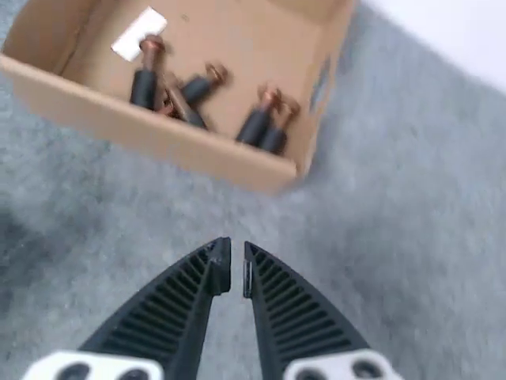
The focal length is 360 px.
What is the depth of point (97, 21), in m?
0.286
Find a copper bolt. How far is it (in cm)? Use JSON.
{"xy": [152, 45], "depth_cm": 27.6}
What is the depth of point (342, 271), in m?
0.280
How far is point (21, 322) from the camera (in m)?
0.228
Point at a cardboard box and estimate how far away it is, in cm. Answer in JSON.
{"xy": [64, 69], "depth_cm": 27.0}
